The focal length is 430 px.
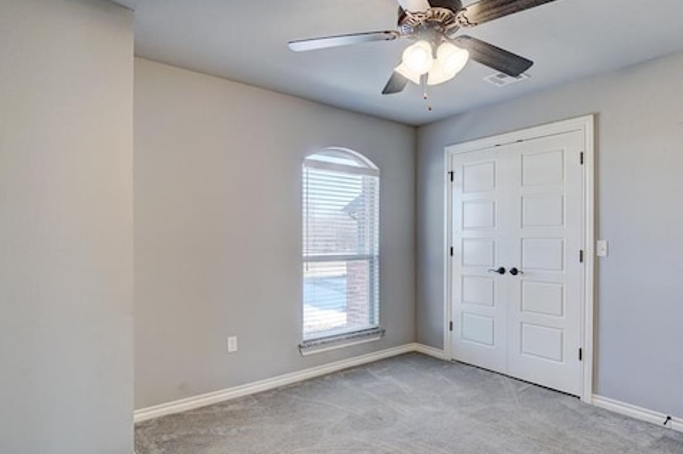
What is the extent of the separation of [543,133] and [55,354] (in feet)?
11.5

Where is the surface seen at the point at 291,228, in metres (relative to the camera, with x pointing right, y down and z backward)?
(-0.41, 0.02, -3.65)

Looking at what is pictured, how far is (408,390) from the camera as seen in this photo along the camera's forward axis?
335 centimetres

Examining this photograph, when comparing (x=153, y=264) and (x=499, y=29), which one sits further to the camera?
(x=153, y=264)

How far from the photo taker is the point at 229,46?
2761 millimetres

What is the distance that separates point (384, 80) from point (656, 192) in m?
2.01

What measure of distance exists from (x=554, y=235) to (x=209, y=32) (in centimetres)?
281

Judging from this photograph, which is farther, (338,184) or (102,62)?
(338,184)

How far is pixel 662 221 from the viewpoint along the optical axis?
8.93 feet

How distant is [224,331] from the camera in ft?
10.8

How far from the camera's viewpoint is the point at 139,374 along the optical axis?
2.92 meters

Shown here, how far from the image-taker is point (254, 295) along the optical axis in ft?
11.3

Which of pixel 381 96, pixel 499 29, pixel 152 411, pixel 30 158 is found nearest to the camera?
pixel 30 158

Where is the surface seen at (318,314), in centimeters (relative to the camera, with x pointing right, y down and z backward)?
(-20, 78, -385)

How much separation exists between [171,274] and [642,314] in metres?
3.23

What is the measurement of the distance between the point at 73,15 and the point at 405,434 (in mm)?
2868

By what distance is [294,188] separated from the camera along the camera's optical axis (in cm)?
366

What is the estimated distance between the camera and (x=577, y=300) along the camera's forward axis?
317 centimetres

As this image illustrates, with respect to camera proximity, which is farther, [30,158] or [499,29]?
[499,29]

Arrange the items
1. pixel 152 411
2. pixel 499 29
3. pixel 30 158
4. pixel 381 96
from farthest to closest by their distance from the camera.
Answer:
1. pixel 381 96
2. pixel 152 411
3. pixel 499 29
4. pixel 30 158

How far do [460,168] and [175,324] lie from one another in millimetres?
2796

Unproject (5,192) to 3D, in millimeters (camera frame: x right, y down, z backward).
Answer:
(-1479, -148, -1999)

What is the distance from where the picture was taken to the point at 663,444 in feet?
7.88
